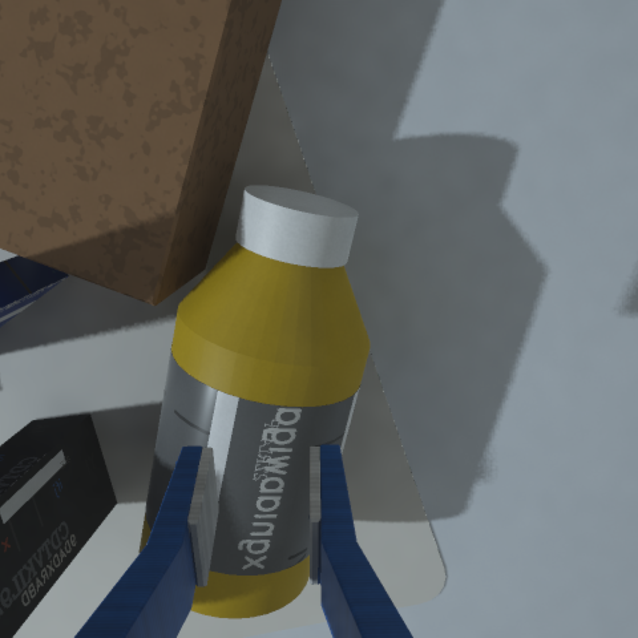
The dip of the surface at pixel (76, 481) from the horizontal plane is 90°.
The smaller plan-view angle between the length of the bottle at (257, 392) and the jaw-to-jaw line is 77°.
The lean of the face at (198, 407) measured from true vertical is 66°.
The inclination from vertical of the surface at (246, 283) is 52°.
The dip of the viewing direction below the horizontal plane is 70°.
